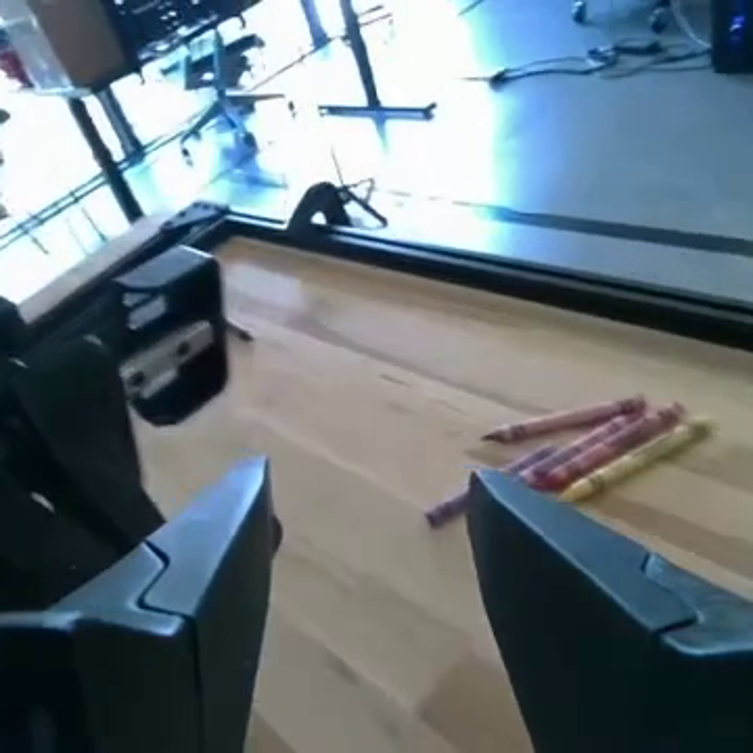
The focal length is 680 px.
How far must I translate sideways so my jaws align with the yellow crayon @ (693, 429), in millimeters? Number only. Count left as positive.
-184
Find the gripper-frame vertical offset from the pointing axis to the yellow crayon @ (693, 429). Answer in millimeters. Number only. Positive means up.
-95
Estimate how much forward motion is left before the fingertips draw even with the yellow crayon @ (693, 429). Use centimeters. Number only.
22.7
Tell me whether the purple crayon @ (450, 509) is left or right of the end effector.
right
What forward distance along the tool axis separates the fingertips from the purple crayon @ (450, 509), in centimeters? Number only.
22.4
